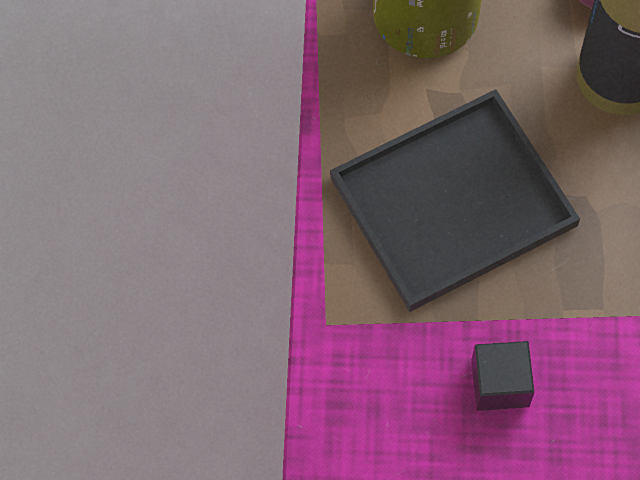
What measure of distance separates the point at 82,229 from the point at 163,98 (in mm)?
173

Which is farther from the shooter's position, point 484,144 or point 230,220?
point 230,220

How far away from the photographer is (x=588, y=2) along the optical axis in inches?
40.47

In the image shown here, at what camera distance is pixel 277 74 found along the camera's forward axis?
1825 millimetres

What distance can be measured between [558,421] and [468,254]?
111 mm

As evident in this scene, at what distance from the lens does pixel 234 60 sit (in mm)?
1832

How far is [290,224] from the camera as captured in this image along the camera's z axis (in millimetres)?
1757

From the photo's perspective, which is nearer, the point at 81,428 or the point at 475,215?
the point at 475,215

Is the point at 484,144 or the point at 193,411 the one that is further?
the point at 193,411

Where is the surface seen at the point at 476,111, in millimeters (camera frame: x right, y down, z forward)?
(95, -78, 1019)

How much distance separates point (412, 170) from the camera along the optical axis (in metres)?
1.004

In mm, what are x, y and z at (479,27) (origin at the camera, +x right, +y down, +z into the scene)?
(99, -132, 1044)

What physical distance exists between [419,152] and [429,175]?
0.016 meters

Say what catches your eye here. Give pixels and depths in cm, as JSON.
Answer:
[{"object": "cube", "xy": [502, 375], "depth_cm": 92.6}]

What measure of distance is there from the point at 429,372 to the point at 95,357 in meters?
0.800

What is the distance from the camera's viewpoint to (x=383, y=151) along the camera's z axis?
100.2 centimetres

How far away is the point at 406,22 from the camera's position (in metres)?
0.996

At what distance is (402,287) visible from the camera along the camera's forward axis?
3.172ft
